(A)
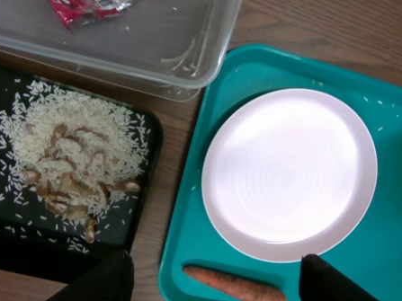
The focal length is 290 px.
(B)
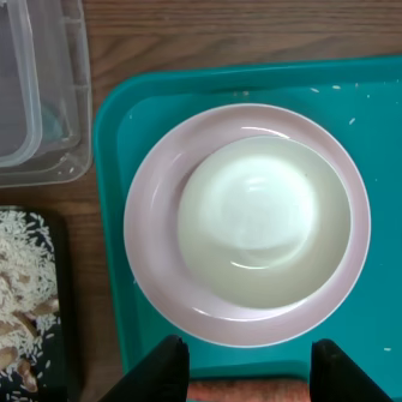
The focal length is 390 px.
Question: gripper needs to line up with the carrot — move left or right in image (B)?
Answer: Right.

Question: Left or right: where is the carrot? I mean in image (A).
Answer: Right.

